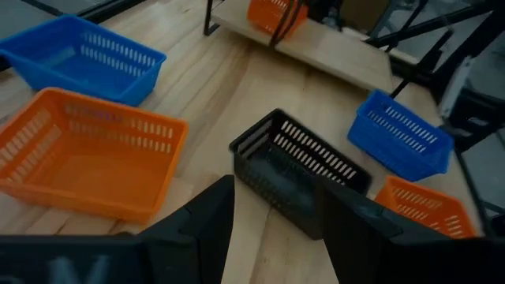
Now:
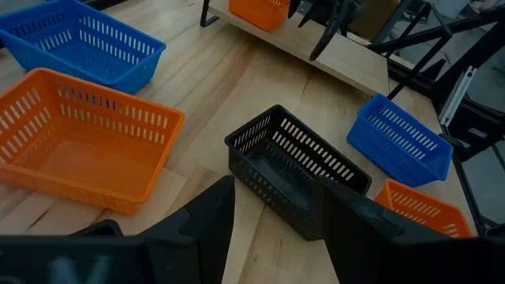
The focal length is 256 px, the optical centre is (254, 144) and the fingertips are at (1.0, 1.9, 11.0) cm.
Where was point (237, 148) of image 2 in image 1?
[241, 153]
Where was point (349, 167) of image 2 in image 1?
[351, 166]
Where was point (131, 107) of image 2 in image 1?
[137, 120]
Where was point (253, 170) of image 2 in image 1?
[258, 174]
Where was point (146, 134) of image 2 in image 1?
[152, 145]
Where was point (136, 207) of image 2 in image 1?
[149, 216]
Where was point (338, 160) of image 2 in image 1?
[340, 159]
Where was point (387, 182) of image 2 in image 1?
[389, 179]
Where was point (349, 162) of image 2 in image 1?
[351, 161]
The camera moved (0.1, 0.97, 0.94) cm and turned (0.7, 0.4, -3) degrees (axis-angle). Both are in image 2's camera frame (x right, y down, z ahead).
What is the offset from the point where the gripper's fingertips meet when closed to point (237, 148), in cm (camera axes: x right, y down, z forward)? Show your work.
Same point in image 1: (241, 153)
Lens distortion: small
Corrected for the turn = (241, 153) rotated by (-0.7, -0.4, 3) degrees = (239, 155)
Shift in y = 155 - 148 = 7 px, too small to triangulate
Depth by eye ≈ 31.2 cm
Right of the camera = (x - centre x) * depth / focal length = (237 - 254) * 31.2 / 256 = -2.1 cm
Down from the camera = (y - centre y) * depth / focal length = (148 - 144) * 31.2 / 256 = 0.5 cm
From the fingertips = (right, down, depth) - fingertips = (-2.1, 0.5, 31.2) - (1.0, 1.9, 11.0) = (-3.1, -1.4, 20.2) cm
Would closing now pinch that exact spot? no
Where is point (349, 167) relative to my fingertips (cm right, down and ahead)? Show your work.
Same point in image 1: (351, 166)
Lens distortion: small
Corrected for the turn = (351, 166) rotated by (-0.7, -0.4, 3) degrees = (348, 174)
Shift in y = 174 - 167 = 7 px, too small to triangulate
Depth by eye ≈ 32.3 cm
Right of the camera = (x - centre x) * depth / focal length = (349 - 254) * 32.3 / 256 = 12.0 cm
Down from the camera = (y - centre y) * depth / focal length = (167 - 144) * 32.3 / 256 = 2.9 cm
From the fingertips = (right, down, depth) - fingertips = (12.0, 2.9, 32.3) - (1.0, 1.9, 11.0) = (11.0, 1.0, 21.3) cm
Would closing now pinch that exact spot? no
